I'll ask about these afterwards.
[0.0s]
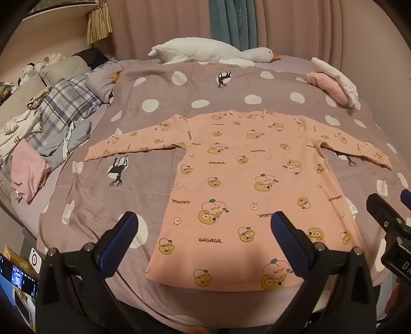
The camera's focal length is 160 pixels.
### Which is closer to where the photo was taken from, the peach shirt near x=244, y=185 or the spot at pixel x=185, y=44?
peach shirt near x=244, y=185

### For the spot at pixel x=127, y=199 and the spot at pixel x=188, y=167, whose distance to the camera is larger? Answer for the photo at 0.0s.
spot at pixel x=188, y=167

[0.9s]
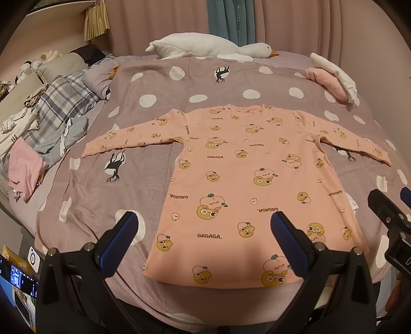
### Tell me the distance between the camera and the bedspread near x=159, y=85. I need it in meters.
0.572

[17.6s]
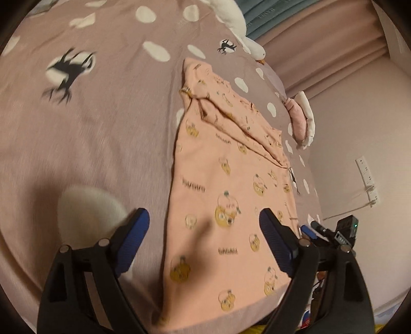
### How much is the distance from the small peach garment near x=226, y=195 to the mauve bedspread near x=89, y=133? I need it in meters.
0.163

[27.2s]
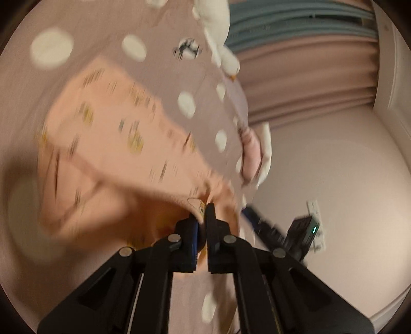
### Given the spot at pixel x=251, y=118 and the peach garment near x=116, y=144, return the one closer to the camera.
peach garment near x=116, y=144

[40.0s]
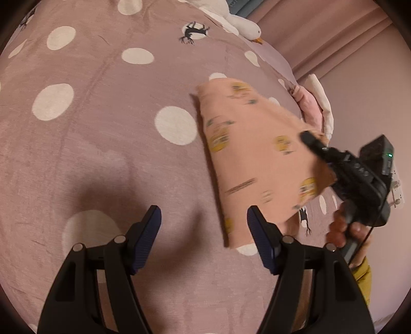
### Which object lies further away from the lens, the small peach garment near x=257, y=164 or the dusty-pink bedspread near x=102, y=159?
small peach garment

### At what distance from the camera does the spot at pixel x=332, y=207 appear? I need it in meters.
0.478

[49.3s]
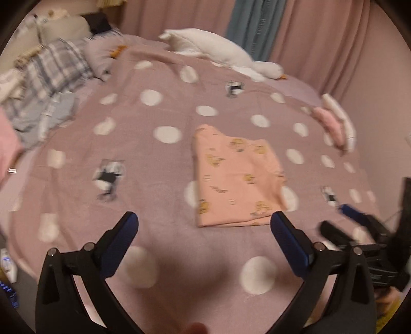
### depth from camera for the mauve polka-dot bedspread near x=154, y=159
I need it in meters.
0.339

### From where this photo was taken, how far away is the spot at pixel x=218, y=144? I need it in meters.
0.377

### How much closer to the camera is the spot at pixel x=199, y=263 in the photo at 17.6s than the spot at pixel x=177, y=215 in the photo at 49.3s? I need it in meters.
0.142

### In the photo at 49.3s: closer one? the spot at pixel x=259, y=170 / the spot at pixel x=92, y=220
spot at pixel x=92, y=220

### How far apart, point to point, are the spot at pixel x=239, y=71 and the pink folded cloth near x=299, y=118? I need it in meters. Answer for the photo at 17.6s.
0.402

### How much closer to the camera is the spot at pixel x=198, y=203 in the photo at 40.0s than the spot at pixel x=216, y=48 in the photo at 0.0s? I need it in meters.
0.483

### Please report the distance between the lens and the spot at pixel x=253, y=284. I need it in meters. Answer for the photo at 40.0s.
0.172

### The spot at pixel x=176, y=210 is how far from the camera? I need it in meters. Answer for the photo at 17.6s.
0.132

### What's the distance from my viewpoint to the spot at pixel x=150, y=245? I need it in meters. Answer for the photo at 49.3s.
0.220

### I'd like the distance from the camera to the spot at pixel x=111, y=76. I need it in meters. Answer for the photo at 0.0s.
0.744

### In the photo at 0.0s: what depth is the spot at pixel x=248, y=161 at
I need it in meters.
0.329

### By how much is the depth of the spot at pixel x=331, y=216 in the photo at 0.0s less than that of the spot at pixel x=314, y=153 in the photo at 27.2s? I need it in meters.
1.023

